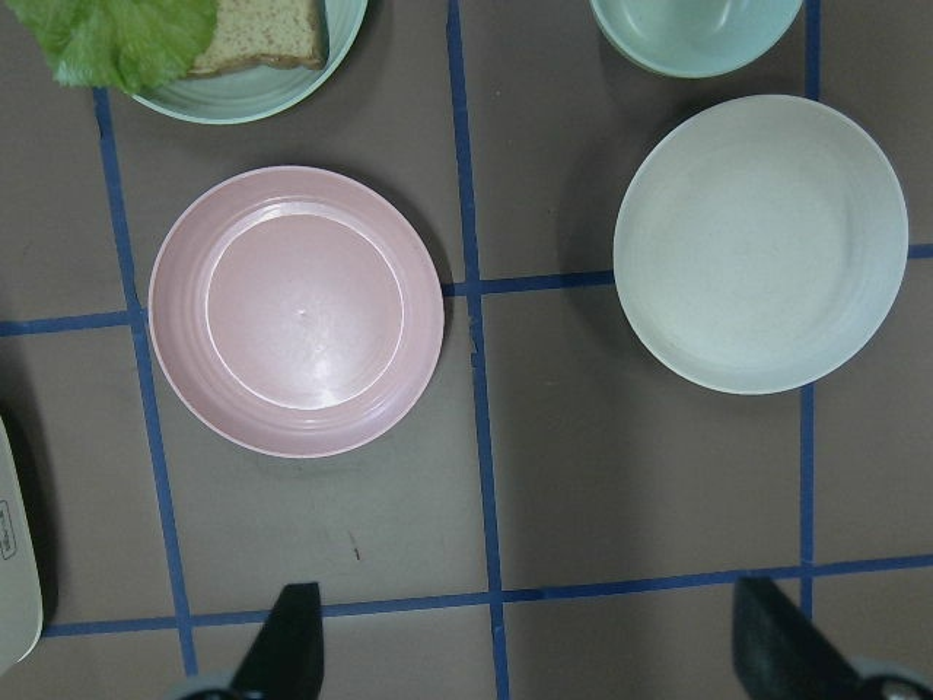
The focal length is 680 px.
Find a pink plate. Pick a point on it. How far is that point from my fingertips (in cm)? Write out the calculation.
Where the fingertips would meet: pixel (522, 595), depth ≈ 16.0 cm
Pink plate: pixel (296, 306), depth ≈ 48.8 cm
Ahead = object depth − fingertip depth = 48.8 − 16.0 = 32.8 cm
Right of the fingertips ≈ -13.8 cm
Down from the fingertips ≈ -9.1 cm
Total distance = √(ahead² + right² + down²) = √(32.8² + (-13.8)² + (-9.1)²) = 36.7 cm
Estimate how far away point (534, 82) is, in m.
0.464
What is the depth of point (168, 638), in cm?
53.1
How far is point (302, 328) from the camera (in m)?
0.491
